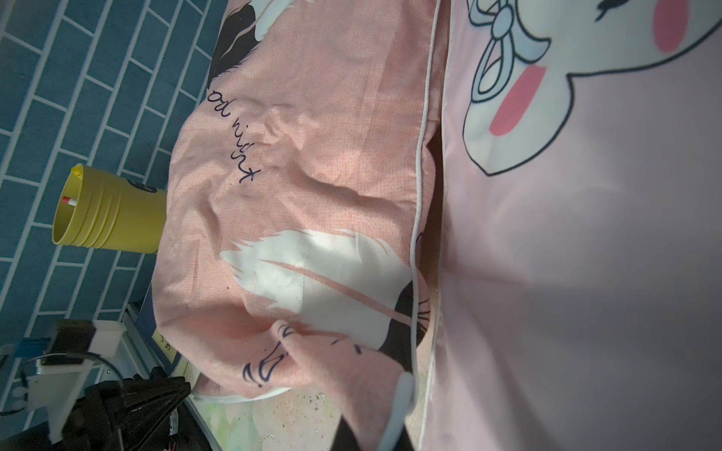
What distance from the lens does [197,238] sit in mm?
263

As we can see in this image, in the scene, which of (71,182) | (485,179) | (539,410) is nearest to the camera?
(539,410)

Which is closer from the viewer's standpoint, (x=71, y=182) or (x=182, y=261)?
(x=182, y=261)

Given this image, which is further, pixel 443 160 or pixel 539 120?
pixel 443 160

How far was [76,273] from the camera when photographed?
0.49 m

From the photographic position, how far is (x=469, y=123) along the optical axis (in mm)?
144

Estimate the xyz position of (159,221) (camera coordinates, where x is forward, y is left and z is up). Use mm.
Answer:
(424, 340, 16)

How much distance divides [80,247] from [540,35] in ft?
2.40

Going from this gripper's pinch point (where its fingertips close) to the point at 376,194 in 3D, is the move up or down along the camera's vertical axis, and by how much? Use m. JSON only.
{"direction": "up", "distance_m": 0.074}

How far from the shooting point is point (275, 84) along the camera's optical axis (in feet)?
0.87

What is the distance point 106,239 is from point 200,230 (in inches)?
10.03

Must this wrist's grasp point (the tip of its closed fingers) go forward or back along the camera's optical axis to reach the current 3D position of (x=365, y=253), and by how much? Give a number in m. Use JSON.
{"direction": "forward", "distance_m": 0.072}

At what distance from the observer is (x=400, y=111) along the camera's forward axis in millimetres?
181

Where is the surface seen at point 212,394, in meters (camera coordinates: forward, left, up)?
(0.232, 0.138, -0.140)

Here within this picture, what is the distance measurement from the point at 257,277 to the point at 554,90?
21.8 cm

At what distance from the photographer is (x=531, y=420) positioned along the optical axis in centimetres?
7.2

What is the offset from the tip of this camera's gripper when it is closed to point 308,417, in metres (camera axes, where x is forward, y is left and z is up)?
(0.185, 0.060, -0.142)

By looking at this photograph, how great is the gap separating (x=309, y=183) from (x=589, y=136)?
16.5 centimetres

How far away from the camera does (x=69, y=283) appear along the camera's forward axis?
48.6 cm

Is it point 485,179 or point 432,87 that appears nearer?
point 485,179

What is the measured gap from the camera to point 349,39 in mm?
214

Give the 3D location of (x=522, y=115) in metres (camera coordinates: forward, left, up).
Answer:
(0.115, -0.073, 0.049)

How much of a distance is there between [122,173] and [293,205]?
1.707 feet

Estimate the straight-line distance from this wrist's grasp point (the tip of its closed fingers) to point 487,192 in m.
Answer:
0.10

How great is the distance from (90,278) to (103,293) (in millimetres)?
41

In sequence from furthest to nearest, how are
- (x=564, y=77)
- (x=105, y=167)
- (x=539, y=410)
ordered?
(x=105, y=167) → (x=564, y=77) → (x=539, y=410)

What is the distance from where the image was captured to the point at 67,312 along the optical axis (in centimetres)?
49.7
